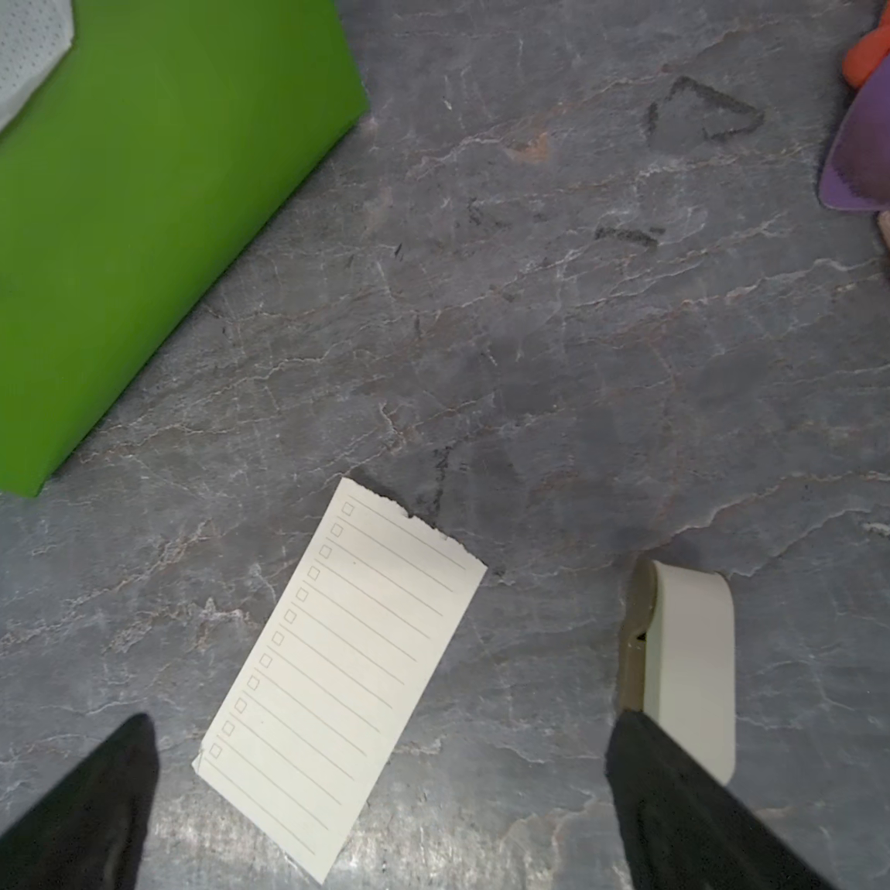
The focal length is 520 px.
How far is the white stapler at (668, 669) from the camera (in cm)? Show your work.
Physical span ≈ 3.8 cm
Edge pixels: (619, 669), (735, 671)
Span in pixels = √((735 - 619)² + (671 - 669)²) = 116 px
Distance from the camera = focal length × physical span / span in pixels = 520 × 3.8 / 116 = 17.0 cm
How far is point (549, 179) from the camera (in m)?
0.245
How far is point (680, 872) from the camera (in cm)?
7.8
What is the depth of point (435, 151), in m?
0.258
